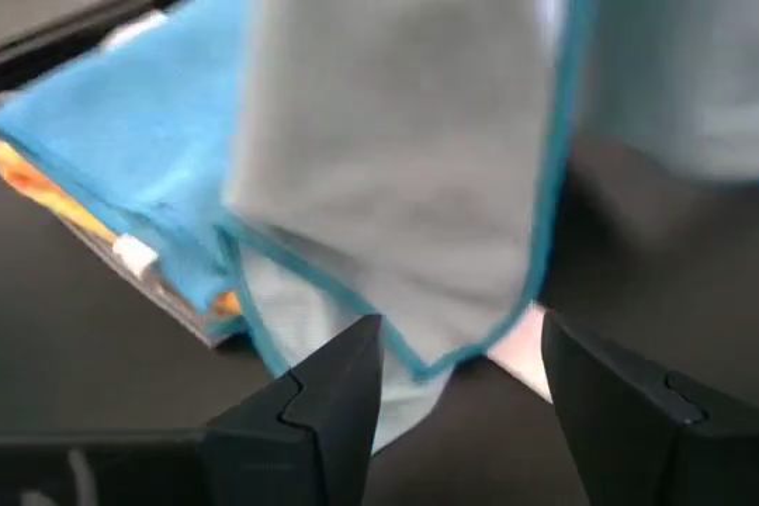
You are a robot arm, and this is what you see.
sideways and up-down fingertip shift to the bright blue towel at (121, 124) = left by 15.7 cm; up by 4.1 cm
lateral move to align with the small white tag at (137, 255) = left by 13.4 cm
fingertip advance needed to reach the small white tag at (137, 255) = 8.6 cm
